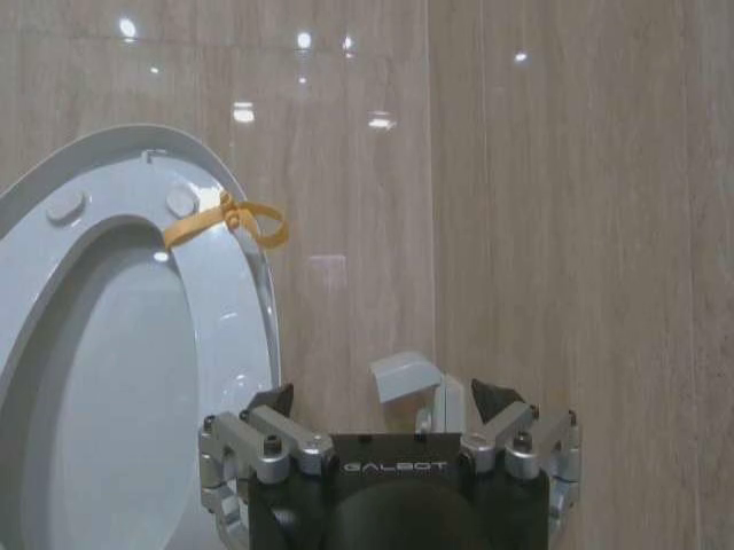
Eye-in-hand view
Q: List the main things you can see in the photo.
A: Toilet, yellow strap, white wall fixture, tiled wall, robot gripper
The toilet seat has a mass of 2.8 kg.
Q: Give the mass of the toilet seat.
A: The toilet seat has a mass of 2.8 kg.
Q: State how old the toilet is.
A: The photo can't show the toilet's age, so I can't tell.
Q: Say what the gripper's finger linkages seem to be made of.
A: They seem to be made of silvery metal.
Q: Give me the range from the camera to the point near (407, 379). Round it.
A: Somewhere near 61 cm.
